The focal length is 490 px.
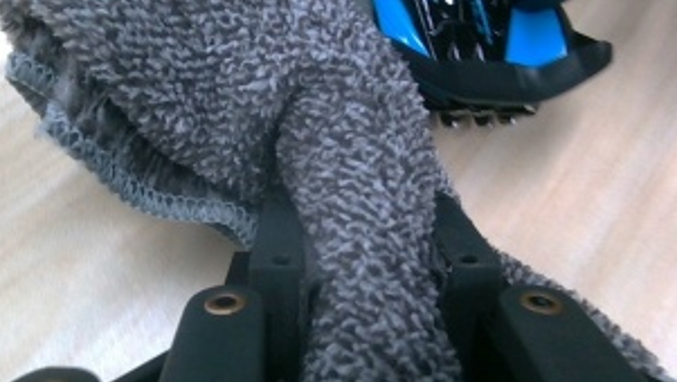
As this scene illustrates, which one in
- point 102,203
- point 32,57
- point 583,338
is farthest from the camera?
point 102,203

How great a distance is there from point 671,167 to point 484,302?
12.7 cm

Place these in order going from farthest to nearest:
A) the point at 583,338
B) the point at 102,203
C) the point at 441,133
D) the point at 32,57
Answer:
the point at 441,133, the point at 102,203, the point at 32,57, the point at 583,338

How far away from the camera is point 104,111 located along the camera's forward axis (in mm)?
85

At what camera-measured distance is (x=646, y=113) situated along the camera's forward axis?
0.171 meters

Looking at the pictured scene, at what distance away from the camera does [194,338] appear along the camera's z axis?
6.0cm

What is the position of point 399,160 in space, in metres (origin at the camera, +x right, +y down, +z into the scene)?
(0.010, -0.005, 0.082)

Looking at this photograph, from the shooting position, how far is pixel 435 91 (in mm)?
120

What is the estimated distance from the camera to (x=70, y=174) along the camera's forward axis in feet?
0.409

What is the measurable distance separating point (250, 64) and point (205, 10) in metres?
0.012

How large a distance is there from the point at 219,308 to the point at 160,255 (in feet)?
0.200

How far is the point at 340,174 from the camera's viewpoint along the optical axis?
7.8 centimetres

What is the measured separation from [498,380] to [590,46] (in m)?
0.098

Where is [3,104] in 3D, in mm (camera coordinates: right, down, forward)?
(-93, -24, 129)

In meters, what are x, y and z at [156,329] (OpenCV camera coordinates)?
(-0.043, 0.033, 0.113)

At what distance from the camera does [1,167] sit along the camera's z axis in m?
0.122

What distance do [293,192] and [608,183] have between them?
116 millimetres

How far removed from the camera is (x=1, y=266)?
112 mm

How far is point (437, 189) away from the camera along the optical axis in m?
0.088

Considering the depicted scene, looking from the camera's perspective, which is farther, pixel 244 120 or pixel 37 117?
pixel 37 117

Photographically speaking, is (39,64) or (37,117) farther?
(37,117)

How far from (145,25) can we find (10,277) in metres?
0.074
